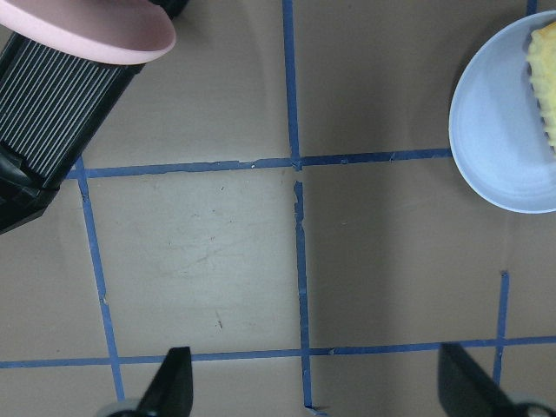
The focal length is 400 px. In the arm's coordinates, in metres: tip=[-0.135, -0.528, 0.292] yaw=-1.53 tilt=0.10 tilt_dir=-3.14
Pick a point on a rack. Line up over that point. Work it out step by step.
Rack: pixel (61, 109)
Where the gripper would land: (293, 205)
Offset right in the picture ~ -0.235 m
Offset up in the picture ~ 0.109 m
Picture right, in the arm's axes = (cos(yaw), sin(yaw)) = (cos(-1.53), sin(-1.53)) = (0.041, -0.999)
Picture up, in the arm's axes = (-sin(yaw), cos(yaw)) = (0.999, 0.041)
Move = offset right * picture right + offset up * picture up = -0.235 * (0.041, -0.999) + 0.109 * (0.999, 0.041) = (0.099, 0.239) m
Goal = tip + move = (-0.135, -0.528) + (0.099, 0.239) = (-0.036, -0.289) m
Distance to move = sqrt(0.099**2 + 0.239**2) = 0.259 m
Lined up to begin with (within 0.02 m)? 0.259 >= 0.02, so no
